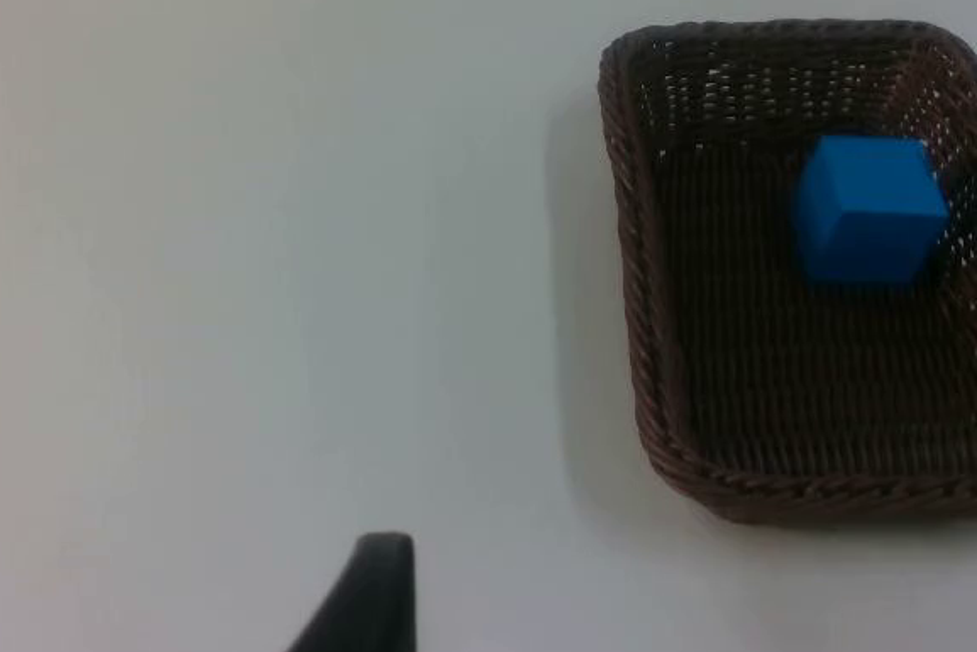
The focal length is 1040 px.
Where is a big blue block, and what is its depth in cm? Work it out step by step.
Position in the image: (869, 212)
Endpoints: (868, 284), (874, 137)
Span in pixels = √((874 - 868)² + (284 - 137)²) = 147 px
Real span ≈ 7.0 cm
Depth = focal length × real span / span in pixels = 1040 × 7.0 / 147 = 49.5 cm
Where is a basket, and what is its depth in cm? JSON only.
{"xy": [798, 403], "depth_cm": 47.0}
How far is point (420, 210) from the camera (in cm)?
56.9
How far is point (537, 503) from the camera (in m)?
0.450
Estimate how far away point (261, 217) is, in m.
0.569
